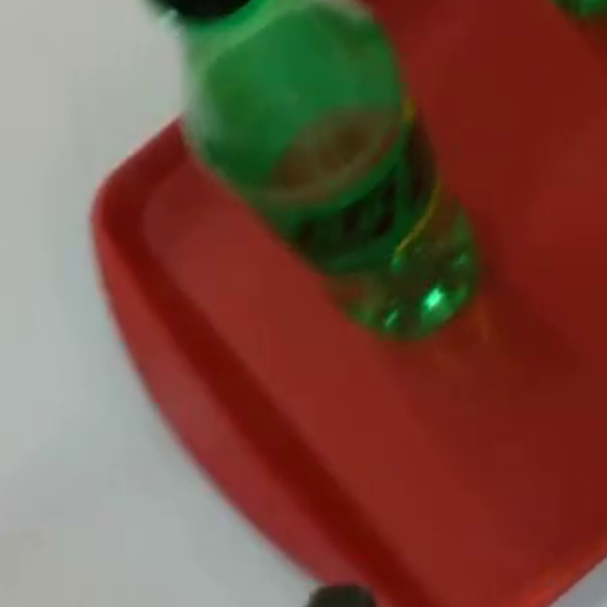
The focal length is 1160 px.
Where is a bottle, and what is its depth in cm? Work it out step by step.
Position in the image: (302, 119)
Edge pixels: (220, 179), (378, 26)
Apparent size = sqrt((378 - 220)^2 + (179 - 26)^2) = 220 px
Actual size ≈ 5.8 cm
Distance from the camera = focal length * actual size / apparent size = 1160 * 5.8 / 220 = 30.6 cm
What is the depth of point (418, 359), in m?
0.463
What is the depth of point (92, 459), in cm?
48.1
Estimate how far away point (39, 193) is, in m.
0.519
